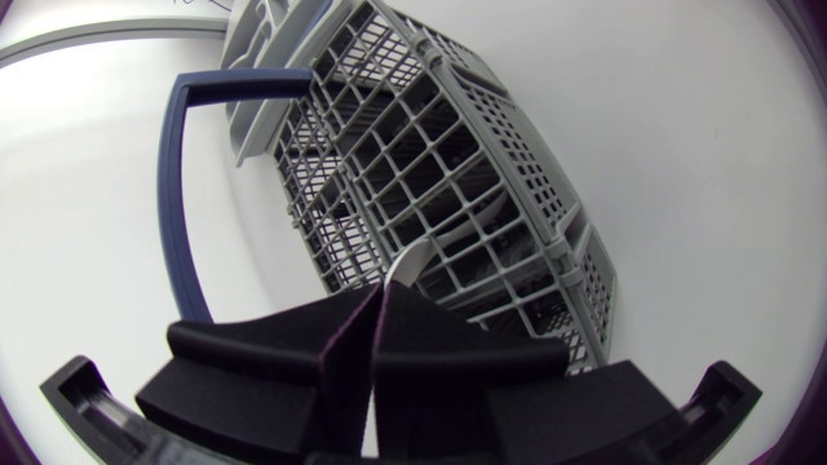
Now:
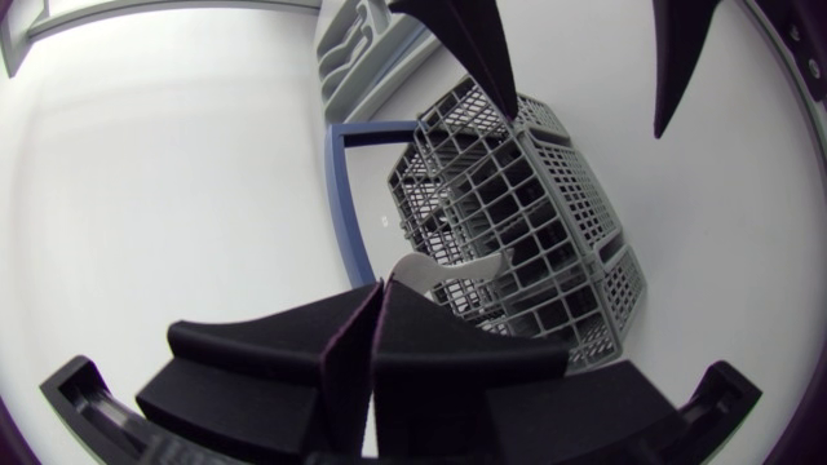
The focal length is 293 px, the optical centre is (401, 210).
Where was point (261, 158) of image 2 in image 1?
hidden
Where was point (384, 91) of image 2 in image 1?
hidden
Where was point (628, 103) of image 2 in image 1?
[574, 12]
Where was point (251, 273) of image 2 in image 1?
hidden
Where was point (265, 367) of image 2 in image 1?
on the gripper
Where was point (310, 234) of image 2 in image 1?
[236, 275]
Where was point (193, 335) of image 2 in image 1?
on the gripper
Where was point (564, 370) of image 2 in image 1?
on the gripper
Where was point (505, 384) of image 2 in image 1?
on the gripper
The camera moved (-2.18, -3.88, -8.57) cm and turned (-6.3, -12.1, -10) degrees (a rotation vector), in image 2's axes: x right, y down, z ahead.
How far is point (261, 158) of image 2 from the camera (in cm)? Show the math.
In image 1: hidden, so can't triangulate
Depth ≈ 75.2 cm
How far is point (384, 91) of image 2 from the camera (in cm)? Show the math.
In image 1: hidden, so can't triangulate
Depth ≈ 44.3 cm
